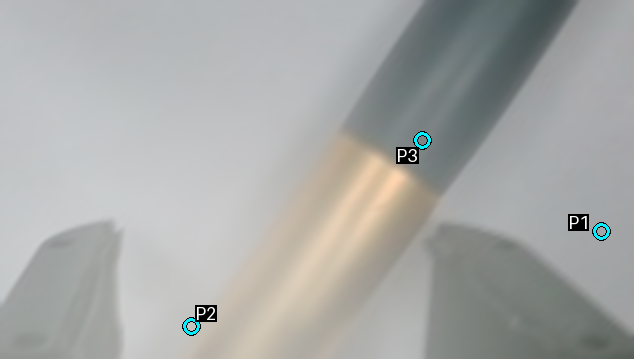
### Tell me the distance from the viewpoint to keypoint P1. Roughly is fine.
approx. 117 millimeters

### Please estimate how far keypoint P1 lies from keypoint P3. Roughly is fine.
approx. 37 millimeters

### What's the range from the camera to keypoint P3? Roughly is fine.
approx. 98 millimeters

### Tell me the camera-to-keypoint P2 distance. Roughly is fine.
approx. 116 millimeters

